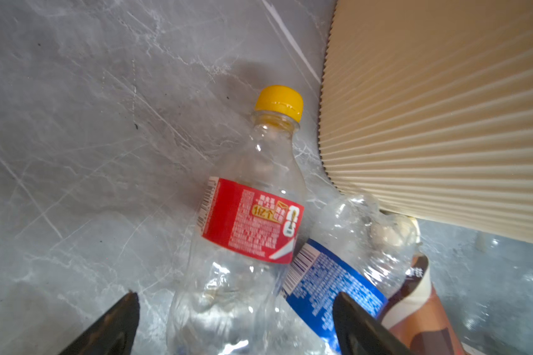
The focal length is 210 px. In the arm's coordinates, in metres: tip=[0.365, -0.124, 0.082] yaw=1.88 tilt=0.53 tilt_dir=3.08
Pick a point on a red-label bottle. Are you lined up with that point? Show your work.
Red-label bottle: at (249, 221)
Where the gripper would land: (215, 257)
Offset right in the image ≈ 0.010 m
Offset up in the image ≈ 0.034 m
Image right, in the arm's axes = (cos(yaw), sin(yaw)) = (cos(1.88), sin(1.88)) = (-0.304, 0.953)
Image up, in the arm's axes = (-sin(yaw), cos(yaw)) = (-0.953, -0.304)
Move = offset right × image right + offset up × image up = 0.010 × (-0.304, 0.953) + 0.034 × (-0.953, -0.304) = (-0.035, -0.001) m
Goal = tip + move = (0.365, -0.124) + (-0.035, -0.001) = (0.330, -0.125) m
Length of the move = √((-0.035)² + (-0.001)²) = 0.035 m
Lined up (within 0.02 m)? 0.035 ≥ 0.02, so no
